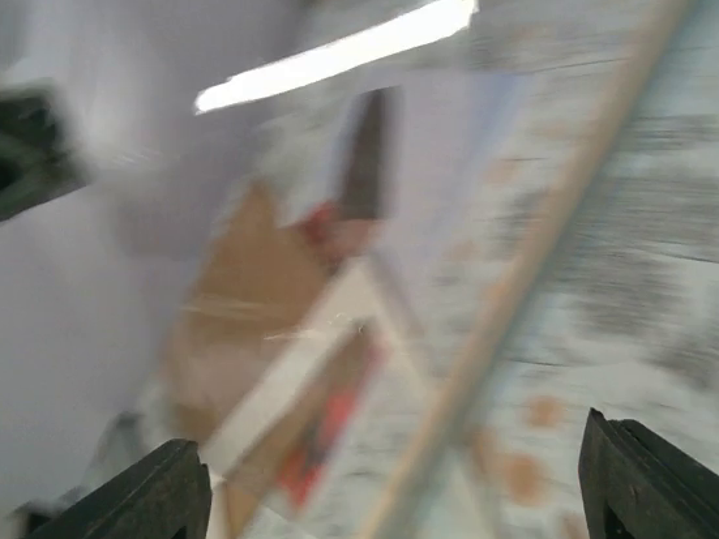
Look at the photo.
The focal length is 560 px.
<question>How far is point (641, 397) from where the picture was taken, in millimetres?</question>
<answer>273 millimetres</answer>
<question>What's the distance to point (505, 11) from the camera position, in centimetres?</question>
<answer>46.9 centimetres</answer>
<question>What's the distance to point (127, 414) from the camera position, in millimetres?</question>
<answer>880 millimetres</answer>
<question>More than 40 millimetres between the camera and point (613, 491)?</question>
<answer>Yes</answer>
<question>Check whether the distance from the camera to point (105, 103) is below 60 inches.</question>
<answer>Yes</answer>
